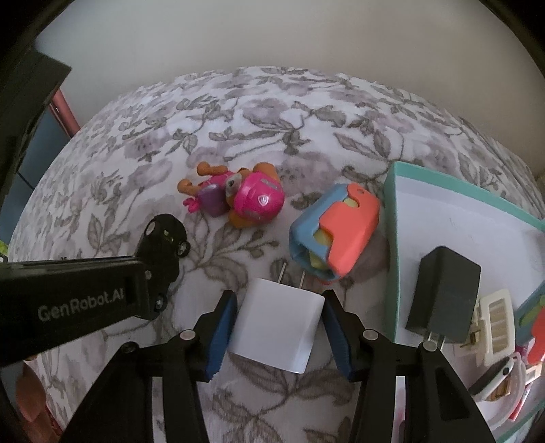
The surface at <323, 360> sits 10.7 centimetres from the camera.
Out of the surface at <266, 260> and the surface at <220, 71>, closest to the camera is the surface at <266, 260>.
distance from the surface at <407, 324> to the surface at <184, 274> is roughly 15.4 centimetres
